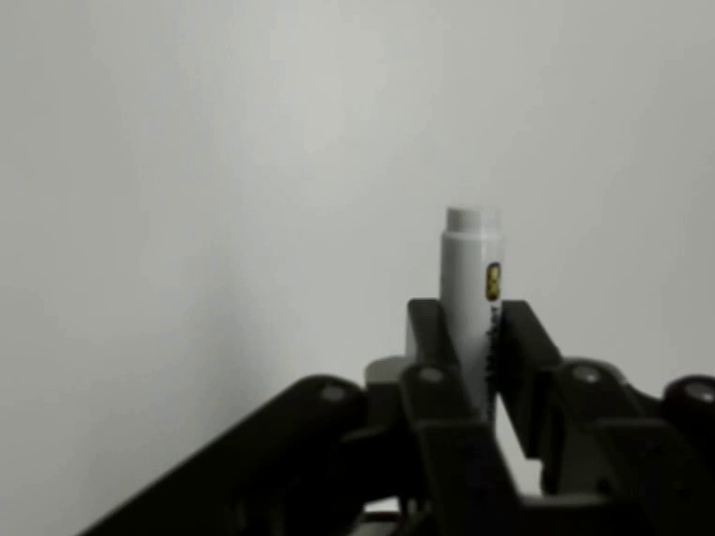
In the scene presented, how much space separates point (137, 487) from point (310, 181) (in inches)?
6.13

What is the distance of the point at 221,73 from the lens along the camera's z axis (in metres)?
0.343

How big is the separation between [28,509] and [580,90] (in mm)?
336

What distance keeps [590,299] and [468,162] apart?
9.1cm

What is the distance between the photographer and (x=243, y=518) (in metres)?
0.093

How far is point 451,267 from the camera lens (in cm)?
15.9

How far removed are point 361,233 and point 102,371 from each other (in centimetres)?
13.0

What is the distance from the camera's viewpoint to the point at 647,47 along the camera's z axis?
1.327 ft

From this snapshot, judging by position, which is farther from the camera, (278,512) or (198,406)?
(198,406)

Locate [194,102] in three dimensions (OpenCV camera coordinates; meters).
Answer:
(-0.079, -0.081, 0.334)

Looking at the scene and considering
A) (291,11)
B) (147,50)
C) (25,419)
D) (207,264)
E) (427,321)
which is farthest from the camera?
(291,11)

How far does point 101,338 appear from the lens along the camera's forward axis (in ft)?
0.941

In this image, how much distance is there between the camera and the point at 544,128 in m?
0.370

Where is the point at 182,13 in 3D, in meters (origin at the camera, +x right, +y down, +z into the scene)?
(-0.089, -0.130, 0.351)

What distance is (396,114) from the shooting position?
35.4 cm

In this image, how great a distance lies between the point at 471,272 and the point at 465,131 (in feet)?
0.708

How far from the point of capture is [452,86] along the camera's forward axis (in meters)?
0.367

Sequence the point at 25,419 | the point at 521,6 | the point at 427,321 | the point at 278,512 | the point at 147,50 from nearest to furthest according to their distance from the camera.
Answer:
the point at 278,512 → the point at 427,321 → the point at 25,419 → the point at 147,50 → the point at 521,6

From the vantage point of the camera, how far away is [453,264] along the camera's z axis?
0.159 metres

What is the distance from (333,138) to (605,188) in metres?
0.145

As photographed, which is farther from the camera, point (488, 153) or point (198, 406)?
point (488, 153)

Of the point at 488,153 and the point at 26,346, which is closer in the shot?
the point at 26,346

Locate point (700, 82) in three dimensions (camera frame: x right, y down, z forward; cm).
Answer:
(19.9, -10.8, 40.3)
